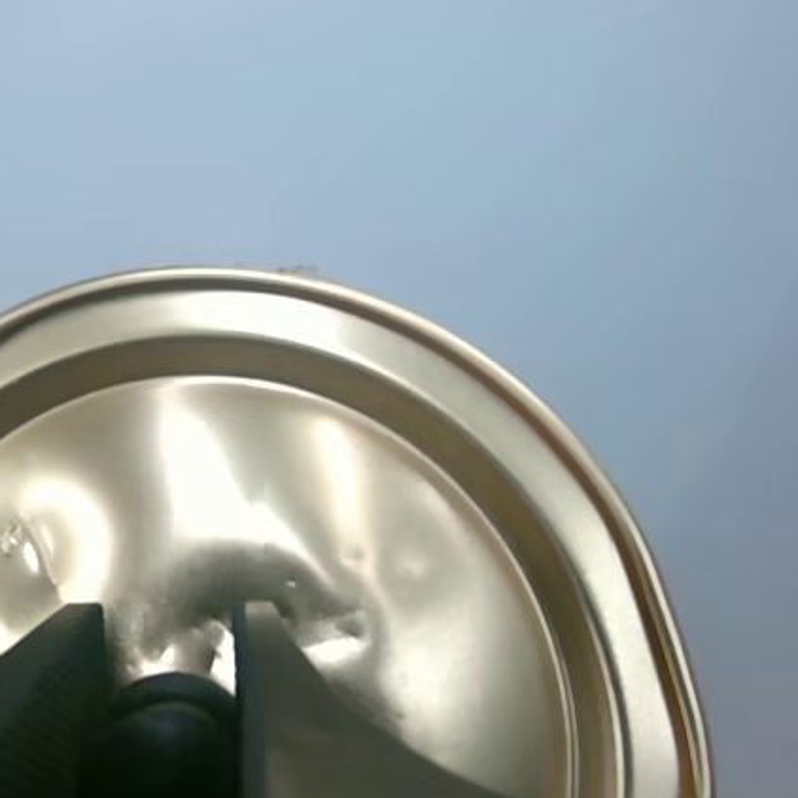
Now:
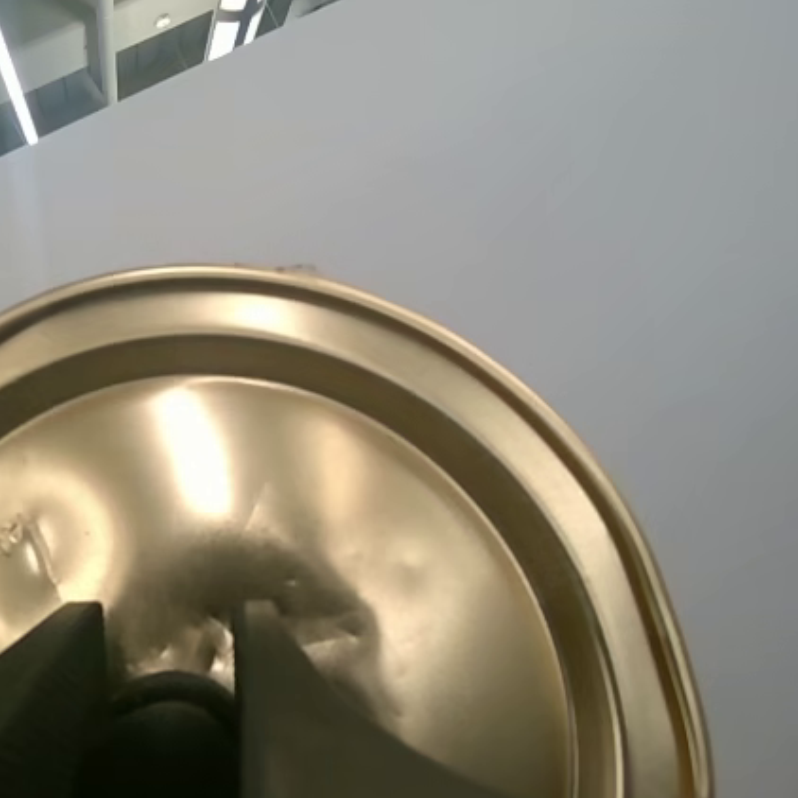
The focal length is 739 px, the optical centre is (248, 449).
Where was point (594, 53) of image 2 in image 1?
out of view
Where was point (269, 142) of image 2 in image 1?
out of view
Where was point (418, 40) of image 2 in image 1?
out of view
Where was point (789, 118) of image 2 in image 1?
out of view
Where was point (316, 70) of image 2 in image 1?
out of view
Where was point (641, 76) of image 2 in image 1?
out of view
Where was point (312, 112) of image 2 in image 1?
out of view
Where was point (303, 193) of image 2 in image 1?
out of view
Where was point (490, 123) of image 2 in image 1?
out of view
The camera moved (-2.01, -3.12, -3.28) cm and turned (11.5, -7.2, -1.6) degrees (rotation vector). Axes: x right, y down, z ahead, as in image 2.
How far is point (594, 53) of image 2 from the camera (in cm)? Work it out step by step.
Match in image 1: out of view, so can't triangulate
Depth by eye ~ 29.5 cm
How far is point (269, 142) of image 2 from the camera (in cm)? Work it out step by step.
Match in image 1: out of view, so can't triangulate
Depth by eye ~ 27.9 cm
